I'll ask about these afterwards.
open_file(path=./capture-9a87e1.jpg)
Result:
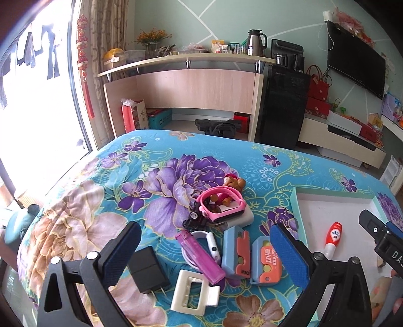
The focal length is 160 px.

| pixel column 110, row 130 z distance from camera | 49.8 inches |
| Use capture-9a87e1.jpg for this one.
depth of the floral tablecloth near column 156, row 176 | 12.1 inches |
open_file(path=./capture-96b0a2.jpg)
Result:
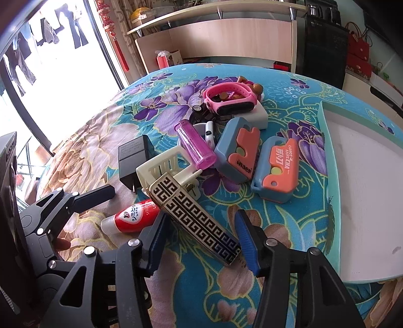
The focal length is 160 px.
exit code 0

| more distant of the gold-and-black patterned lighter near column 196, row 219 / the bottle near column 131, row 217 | the bottle |
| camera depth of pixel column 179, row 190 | 4.2 inches |
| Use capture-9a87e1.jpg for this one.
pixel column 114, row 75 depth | 42.3 inches |
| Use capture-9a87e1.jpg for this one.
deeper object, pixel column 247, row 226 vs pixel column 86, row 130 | pixel column 86, row 130 |
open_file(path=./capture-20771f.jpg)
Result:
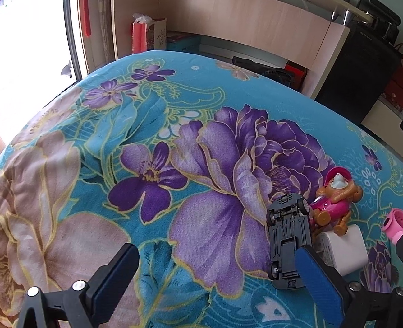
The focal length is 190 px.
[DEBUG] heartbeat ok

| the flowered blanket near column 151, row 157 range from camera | 6.6 inches |
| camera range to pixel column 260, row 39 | 41.0 inches |
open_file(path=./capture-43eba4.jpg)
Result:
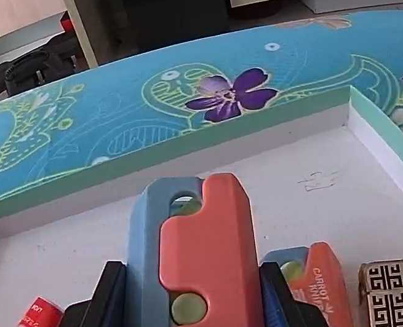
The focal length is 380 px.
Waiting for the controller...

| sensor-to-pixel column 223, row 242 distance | 4.5 inches |
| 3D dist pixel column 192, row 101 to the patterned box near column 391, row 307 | 8.0 inches |
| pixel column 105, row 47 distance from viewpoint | 44.0 inches |
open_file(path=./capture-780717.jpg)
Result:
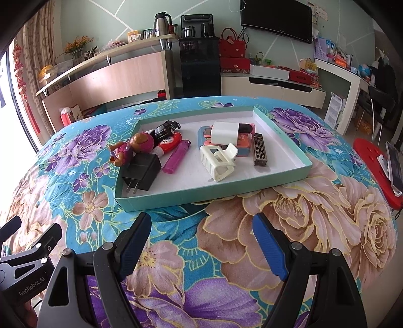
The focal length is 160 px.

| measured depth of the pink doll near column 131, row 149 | 8.7 inches |
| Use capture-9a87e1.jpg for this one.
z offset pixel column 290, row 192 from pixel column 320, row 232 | 3.0 inches |
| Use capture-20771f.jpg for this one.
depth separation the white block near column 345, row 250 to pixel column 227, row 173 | 2.5 inches |
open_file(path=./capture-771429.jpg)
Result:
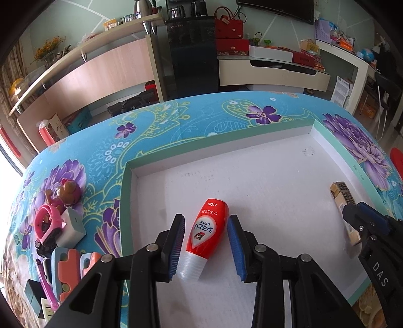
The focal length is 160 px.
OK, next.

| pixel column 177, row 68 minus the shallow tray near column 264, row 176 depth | 28.2 inches |
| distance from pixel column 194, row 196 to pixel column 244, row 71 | 48.9 inches |
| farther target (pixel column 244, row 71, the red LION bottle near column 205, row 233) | pixel column 244, row 71 |
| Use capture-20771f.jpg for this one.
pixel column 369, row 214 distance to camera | 6.1 inches |
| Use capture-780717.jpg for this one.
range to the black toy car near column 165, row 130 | 10.5 inches |
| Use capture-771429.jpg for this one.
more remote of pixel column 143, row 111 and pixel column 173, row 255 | pixel column 143, row 111 |
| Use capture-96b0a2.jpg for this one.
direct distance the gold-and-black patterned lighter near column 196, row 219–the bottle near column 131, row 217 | 2.5 inches |
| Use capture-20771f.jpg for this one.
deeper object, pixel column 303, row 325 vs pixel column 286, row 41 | pixel column 286, row 41 |
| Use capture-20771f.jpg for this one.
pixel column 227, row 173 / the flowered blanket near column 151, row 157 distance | 2.8 inches |
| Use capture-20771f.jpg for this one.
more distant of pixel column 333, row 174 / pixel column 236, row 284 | pixel column 333, row 174 |
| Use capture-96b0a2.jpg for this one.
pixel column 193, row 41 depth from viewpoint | 43.6 inches |
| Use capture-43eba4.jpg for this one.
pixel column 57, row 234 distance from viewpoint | 8.7 inches |
